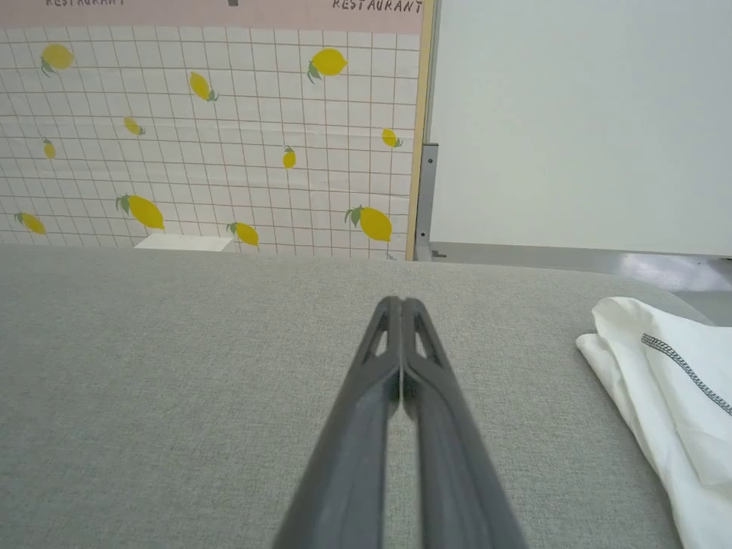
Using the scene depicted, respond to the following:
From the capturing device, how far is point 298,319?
1.060ft

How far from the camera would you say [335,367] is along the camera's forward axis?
0.27 m

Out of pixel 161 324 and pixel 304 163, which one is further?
pixel 304 163

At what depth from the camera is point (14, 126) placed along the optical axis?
35.08 inches

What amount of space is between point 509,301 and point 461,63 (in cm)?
75.8

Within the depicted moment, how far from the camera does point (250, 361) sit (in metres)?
0.28

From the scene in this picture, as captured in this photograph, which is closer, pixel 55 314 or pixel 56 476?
pixel 56 476

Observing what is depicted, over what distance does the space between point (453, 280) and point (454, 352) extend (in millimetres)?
123

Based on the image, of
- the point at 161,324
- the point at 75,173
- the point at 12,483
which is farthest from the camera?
the point at 75,173

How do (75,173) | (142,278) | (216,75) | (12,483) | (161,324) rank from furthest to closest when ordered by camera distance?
(75,173)
(216,75)
(142,278)
(161,324)
(12,483)

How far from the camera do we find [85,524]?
0.18m

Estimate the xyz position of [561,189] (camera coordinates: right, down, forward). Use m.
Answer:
(0.555, -0.241, 1.022)

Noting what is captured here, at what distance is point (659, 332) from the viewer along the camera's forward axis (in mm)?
258

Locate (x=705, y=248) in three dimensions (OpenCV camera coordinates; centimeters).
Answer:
(105.5, -8.2, 107.3)

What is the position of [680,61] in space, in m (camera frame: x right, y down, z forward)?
(0.769, -0.523, 0.836)

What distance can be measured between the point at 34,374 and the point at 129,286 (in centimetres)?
11.6

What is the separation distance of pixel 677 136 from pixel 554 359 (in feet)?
3.37

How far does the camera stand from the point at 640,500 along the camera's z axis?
0.19 meters

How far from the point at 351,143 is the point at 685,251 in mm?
1079

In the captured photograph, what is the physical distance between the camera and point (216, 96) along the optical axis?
81.9 centimetres

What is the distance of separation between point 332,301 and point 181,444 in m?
0.17

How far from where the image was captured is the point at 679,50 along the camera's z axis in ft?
2.70

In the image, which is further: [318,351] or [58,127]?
[58,127]
